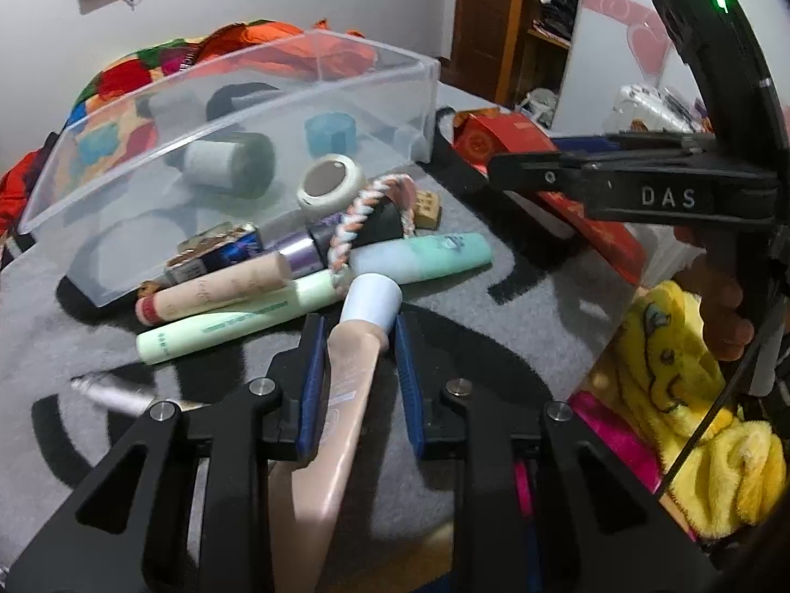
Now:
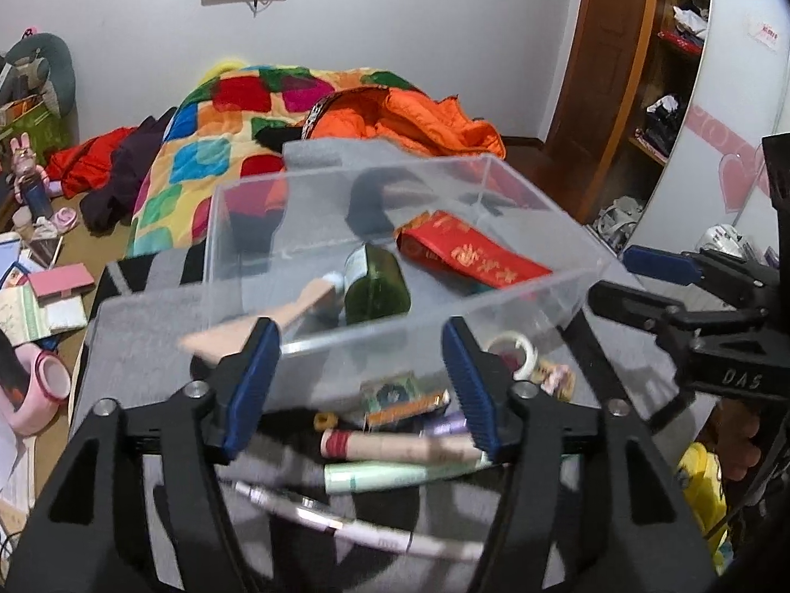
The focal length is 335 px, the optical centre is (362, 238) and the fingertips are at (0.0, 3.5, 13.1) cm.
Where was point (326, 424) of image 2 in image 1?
[145, 293]
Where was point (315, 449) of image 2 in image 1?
[137, 320]
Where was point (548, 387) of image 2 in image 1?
[368, 191]
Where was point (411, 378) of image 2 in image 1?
[225, 226]
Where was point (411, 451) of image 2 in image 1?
[204, 286]
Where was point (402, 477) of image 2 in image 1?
[211, 325]
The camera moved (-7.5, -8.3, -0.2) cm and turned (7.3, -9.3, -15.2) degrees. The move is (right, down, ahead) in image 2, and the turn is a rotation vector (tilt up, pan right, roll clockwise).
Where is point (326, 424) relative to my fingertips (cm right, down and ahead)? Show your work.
Same point in image 1: (145, 293)
Lens distortion: too large to triangulate
Depth by eye ~ 16.5 cm
Right of the camera ~ -2.0 cm
Down from the camera ~ 10.3 cm
From the fingertips = (right, down, depth) - fingertips = (-2.0, 10.3, 16.5) - (0.0, 3.5, 13.1) = (-2.0, 6.8, 3.4) cm
Would the fingertips close on that exact spot? no
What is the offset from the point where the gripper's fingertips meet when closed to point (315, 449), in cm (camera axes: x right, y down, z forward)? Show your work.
Same point in image 1: (137, 320)
Lens distortion: too large to triangulate
Depth by eye ~ 16.0 cm
Right of the camera ~ -2.6 cm
Down from the camera ~ 11.9 cm
From the fingertips = (right, down, depth) - fingertips = (-2.6, 11.9, 16.0) - (0.0, 3.5, 13.1) = (-2.6, 8.4, 2.9) cm
Would the fingertips close on that exact spot? no
